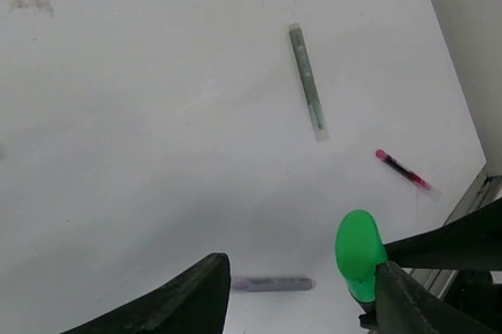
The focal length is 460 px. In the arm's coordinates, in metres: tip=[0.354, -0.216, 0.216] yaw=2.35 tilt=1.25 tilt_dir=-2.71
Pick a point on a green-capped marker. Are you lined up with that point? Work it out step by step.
Green-capped marker: at (360, 251)
Where the gripper would land, going straight down: (78, 289)
Gap right in the image ≈ 0.019 m
Gap up in the image ≈ 0.006 m
Image right, in the arm's axes = (cos(yaw), sin(yaw)) = (cos(2.35), sin(2.35)) = (-0.703, 0.711)
Image up, in the arm's axes = (-sin(yaw), cos(yaw)) = (-0.711, -0.703)
Move = gap right × image right + gap up × image up = 0.019 × (-0.703, 0.711) + 0.006 × (-0.711, -0.703) = (-0.018, 0.009) m
New position = tip + move = (0.354, -0.216) + (-0.018, 0.009) = (0.336, -0.207) m
Length of the move = √((-0.018)² + 0.009²) = 0.02012 m
Lined up (within 0.02 m)? 0.02012 ≥ 0.02, so no
